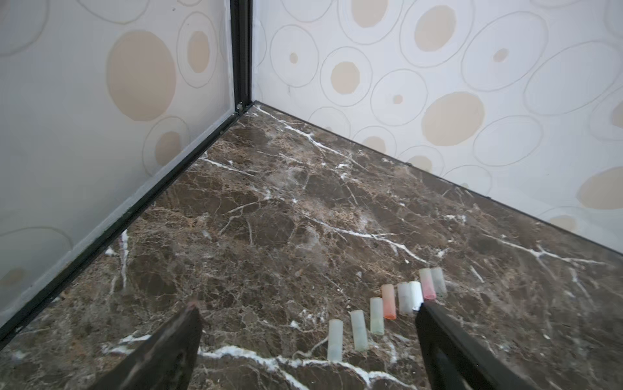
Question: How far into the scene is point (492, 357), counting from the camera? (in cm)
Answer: approximately 6.5 centimeters

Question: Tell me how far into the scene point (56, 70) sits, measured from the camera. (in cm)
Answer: approximately 20.4 centimeters

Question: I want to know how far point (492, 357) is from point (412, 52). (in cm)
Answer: approximately 44.0 centimeters

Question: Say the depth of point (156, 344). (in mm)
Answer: approximately 72 millimeters

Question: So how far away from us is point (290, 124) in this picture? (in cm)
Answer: approximately 46.7 centimeters

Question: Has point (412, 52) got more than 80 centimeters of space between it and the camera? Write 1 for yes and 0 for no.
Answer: 0

